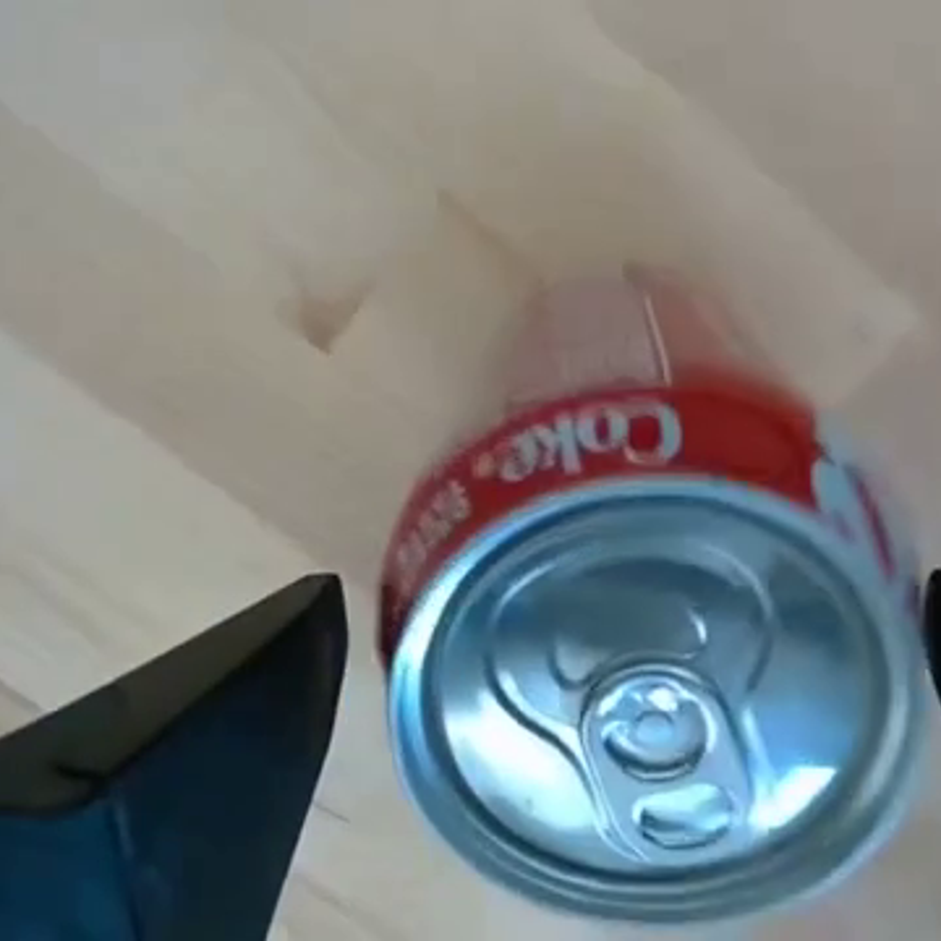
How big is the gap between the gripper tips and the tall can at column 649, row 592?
24 mm
